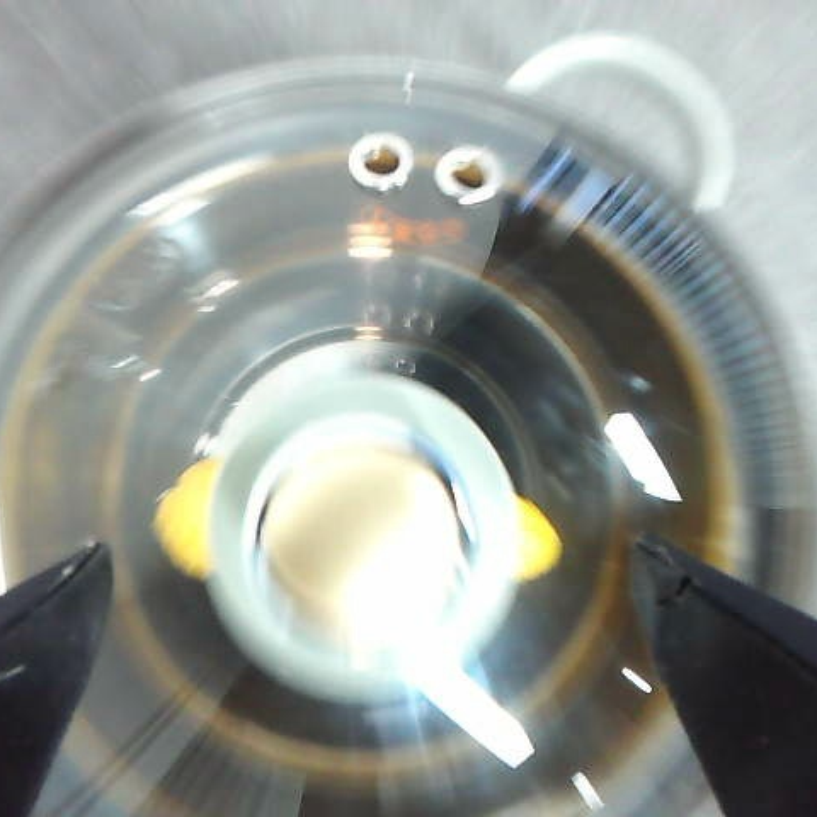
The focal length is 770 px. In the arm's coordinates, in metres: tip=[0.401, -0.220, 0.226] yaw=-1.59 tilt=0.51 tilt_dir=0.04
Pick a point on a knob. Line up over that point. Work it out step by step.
Knob: at (363, 547)
Spot straight below the gripper: (377, 560)
Error right in the picture ≈ -0.002 m
Error up in the picture ≈ 0.002 m
Picture right, in the arm's axes = (cos(yaw), sin(yaw)) = (cos(-1.59), sin(-1.59)) = (-0.019, -1.000)
Picture up, in the arm's axes = (-sin(yaw), cos(yaw)) = (1.000, -0.019)
Move = error right × picture right + error up × picture up = -0.002 × (-0.019, -1.000) + 0.002 × (1.000, -0.019) = (0.002, 0.002) m
New position = tip + move = (0.401, -0.220) + (0.002, 0.002) = (0.403, -0.218) m
Length of the move = √(0.002² + 0.002²) = 0.003 m
Lined up already (within 0.02 m)? 0.003 < 0.02, so yes
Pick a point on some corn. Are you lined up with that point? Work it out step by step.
Corn: at (182, 518)
Spot straight below the gripper: (377, 560)
Error right in the picture ≈ -0.068 m
Error up in the picture ≈ 0.010 m
Picture right, in the arm's axes = (cos(yaw), sin(yaw)) = (cos(-1.59), sin(-1.59)) = (-0.019, -1.000)
Picture up, in the arm's axes = (-sin(yaw), cos(yaw)) = (1.000, -0.019)
Move = error right × picture right + error up × picture up = -0.068 × (-0.019, -1.000) + 0.010 × (1.000, -0.019) = (0.011, 0.068) m
New position = tip + move = (0.401, -0.220) + (0.011, 0.068) = (0.412, -0.152) m
Length of the move = √(0.011² + 0.068²) = 0.069 m
Lined up (within 0.02 m)? 0.069 ≥ 0.02, so no
